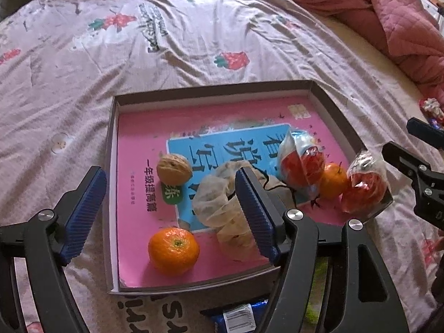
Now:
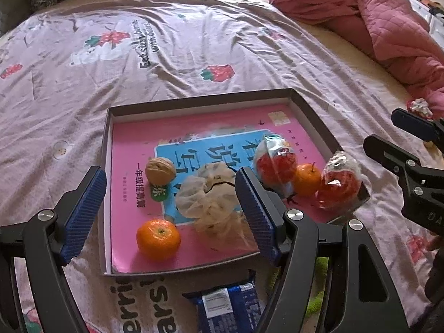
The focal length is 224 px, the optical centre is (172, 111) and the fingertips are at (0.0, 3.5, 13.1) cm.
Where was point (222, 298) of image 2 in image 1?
[246, 316]
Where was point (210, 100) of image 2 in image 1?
[226, 89]
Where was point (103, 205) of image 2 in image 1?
[108, 207]
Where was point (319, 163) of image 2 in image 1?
[344, 163]
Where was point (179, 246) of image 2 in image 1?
[197, 258]
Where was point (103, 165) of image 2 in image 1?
[108, 162]
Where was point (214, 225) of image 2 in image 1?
[240, 235]
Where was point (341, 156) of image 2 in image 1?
[368, 156]
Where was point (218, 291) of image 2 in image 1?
[241, 308]
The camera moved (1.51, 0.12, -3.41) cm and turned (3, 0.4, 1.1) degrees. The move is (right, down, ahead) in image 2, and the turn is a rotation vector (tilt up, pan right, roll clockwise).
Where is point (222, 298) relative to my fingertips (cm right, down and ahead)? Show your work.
Match in image 1: (246, 316)
Lens distortion: too large to triangulate
Depth: about 13.1 cm
Right of the camera: about 4.1 cm
Down from the camera: about 15.3 cm
Offset = (right, down, depth) - fingertips = (4.1, 15.3, 13.1) - (0.0, 3.5, 13.1) = (4.1, 11.8, 0.0) cm
Would the fingertips close on that exact spot? no
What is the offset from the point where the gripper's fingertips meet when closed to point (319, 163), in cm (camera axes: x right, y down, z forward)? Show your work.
Match in image 1: (344, 163)
Lens distortion: too large to triangulate
Depth: about 25.2 cm
Right of the camera: about 20.0 cm
Down from the camera: about 7.2 cm
Offset = (right, down, depth) - fingertips = (20.0, 7.2, 25.2) - (0.0, 3.5, 13.1) = (20.0, 3.7, 12.1) cm
Would the fingertips close on that exact spot? no
